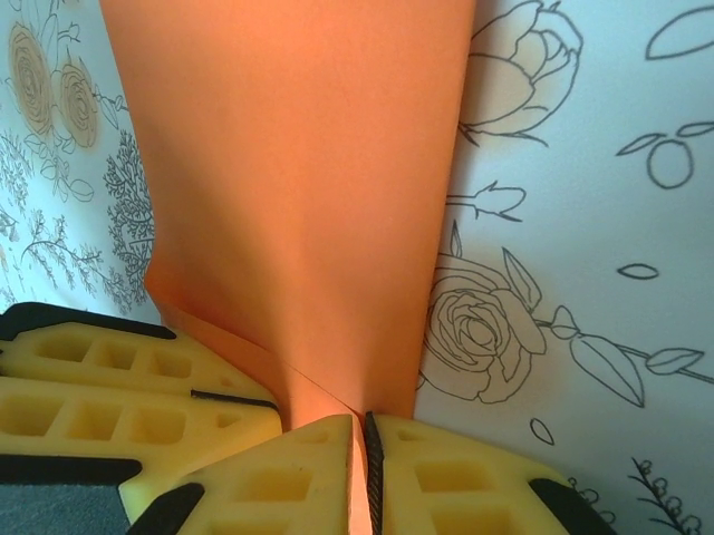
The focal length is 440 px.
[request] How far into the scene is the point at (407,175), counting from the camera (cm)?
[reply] ~6.9 cm
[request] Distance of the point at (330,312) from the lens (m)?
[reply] ~0.088 m
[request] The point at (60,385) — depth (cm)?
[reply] ~9.0 cm
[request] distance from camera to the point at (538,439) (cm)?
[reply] ~7.0 cm
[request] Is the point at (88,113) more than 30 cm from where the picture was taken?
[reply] Nope
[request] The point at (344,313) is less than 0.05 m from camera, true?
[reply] Nope
